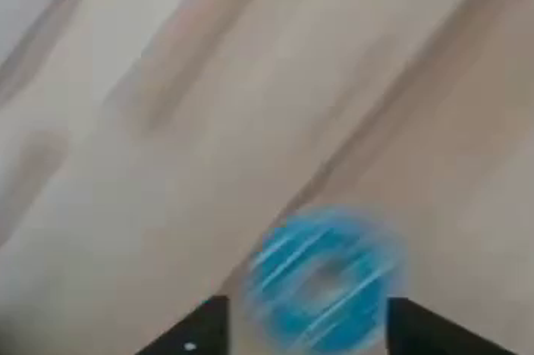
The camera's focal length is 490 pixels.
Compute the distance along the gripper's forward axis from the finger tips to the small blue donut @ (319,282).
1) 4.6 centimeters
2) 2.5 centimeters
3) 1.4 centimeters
1) 4.6 centimeters

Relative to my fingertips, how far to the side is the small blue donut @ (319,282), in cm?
right by 0.7 centimeters

